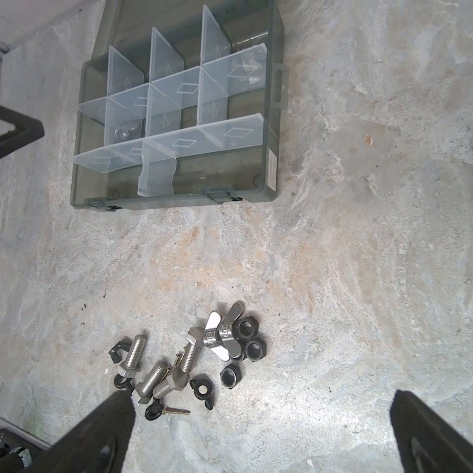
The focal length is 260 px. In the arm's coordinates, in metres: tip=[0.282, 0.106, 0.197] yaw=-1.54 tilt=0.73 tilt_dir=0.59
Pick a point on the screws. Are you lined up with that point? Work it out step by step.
Screws: pixel (157, 377)
Going straight down, the gripper lands at: (338, 332)
Offset right in the image ~ -0.224 m
Offset up in the image ~ -0.060 m
Image right, in the arm's axes = (cos(yaw), sin(yaw)) = (cos(-1.54), sin(-1.54)) = (0.031, -1.000)
Image up, in the arm's axes = (-sin(yaw), cos(yaw)) = (1.000, 0.031)
Move = offset right * image right + offset up * image up = -0.224 * (0.031, -1.000) + (-0.060) * (1.000, 0.031) = (-0.067, 0.222) m
Target = tip + move = (0.282, 0.106) + (-0.067, 0.222) = (0.215, 0.328) m
Length of the move = sqrt((-0.067)**2 + 0.222**2) = 0.232 m
Lined up (within 0.02 m)? 0.232 >= 0.02, so no
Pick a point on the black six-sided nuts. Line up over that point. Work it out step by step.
Black six-sided nuts: pixel (249, 340)
Going straight down, the gripper lands at: (338, 332)
Offset right in the image ~ -0.095 m
Offset up in the image ~ -0.011 m
Image right, in the arm's axes = (cos(yaw), sin(yaw)) = (cos(-1.54), sin(-1.54)) = (0.031, -1.000)
Image up, in the arm's axes = (-sin(yaw), cos(yaw)) = (1.000, 0.031)
Move = offset right * image right + offset up * image up = -0.095 * (0.031, -1.000) + (-0.011) * (1.000, 0.031) = (-0.014, 0.095) m
Target = tip + move = (0.282, 0.106) + (-0.014, 0.095) = (0.268, 0.201) m
Length of the move = sqrt((-0.014)**2 + 0.095**2) = 0.096 m
Lined up to begin with (within 0.02 m)? 0.096 >= 0.02, so no
